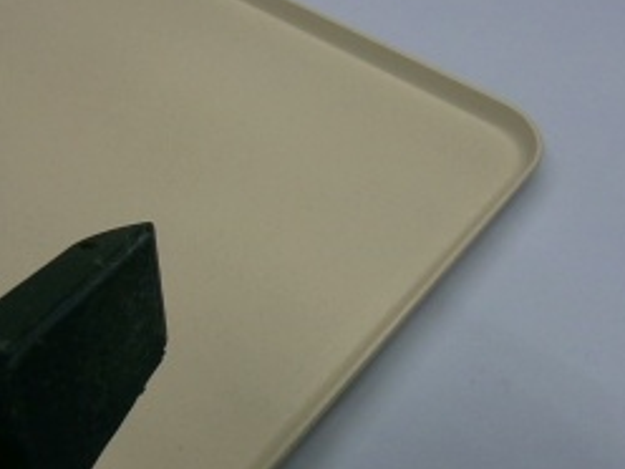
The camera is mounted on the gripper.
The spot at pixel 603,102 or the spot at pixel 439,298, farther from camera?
the spot at pixel 603,102
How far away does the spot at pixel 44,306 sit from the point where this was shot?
7.1 cm
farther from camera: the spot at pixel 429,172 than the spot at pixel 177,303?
yes
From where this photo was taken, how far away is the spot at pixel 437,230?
23.3 cm
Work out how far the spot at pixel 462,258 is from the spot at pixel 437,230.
1.7 cm
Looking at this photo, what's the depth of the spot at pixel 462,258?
22.5 cm
